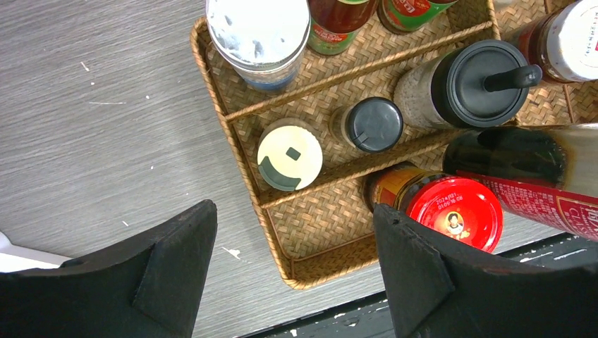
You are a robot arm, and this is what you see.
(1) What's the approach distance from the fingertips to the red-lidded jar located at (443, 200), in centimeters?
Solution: 3.0 cm
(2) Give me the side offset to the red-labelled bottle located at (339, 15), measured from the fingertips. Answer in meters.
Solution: 0.030 m right
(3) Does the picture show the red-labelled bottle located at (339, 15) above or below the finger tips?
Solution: Above
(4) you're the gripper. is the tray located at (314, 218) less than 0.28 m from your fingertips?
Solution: Yep
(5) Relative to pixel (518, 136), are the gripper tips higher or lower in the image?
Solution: Lower
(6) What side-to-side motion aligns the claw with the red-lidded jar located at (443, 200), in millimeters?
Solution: 96 mm right
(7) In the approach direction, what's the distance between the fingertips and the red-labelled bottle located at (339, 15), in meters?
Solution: 0.130 m
